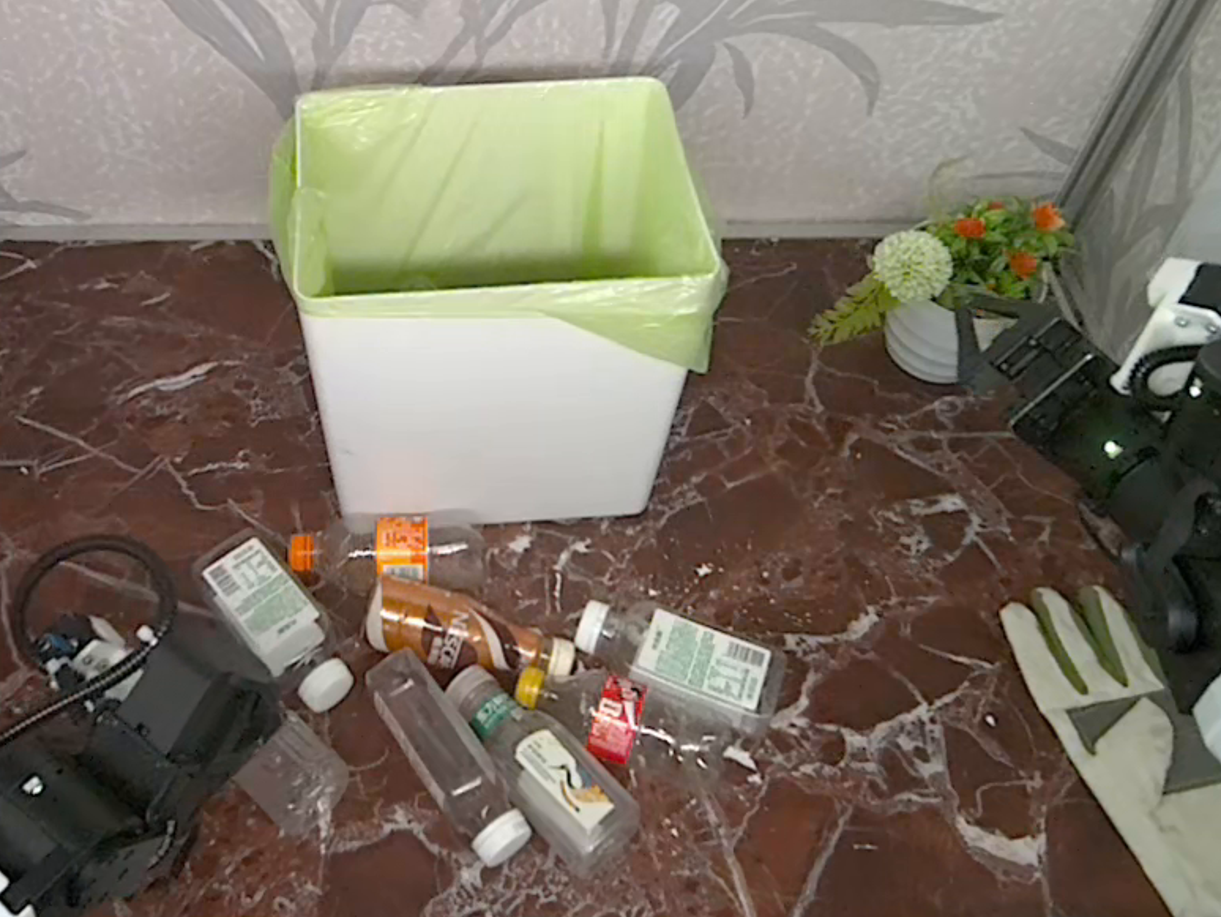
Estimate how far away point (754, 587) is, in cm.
98.0
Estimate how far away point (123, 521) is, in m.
1.021
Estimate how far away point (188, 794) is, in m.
0.643
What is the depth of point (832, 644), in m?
0.949
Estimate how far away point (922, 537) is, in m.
1.013
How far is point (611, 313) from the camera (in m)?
0.779
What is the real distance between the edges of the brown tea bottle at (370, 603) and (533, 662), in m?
0.135
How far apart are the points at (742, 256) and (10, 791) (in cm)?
90.8
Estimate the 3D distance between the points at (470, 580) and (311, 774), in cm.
22.0
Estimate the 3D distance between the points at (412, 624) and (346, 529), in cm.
12.5
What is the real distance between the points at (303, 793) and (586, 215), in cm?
51.7
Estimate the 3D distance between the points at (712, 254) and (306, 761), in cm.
45.5
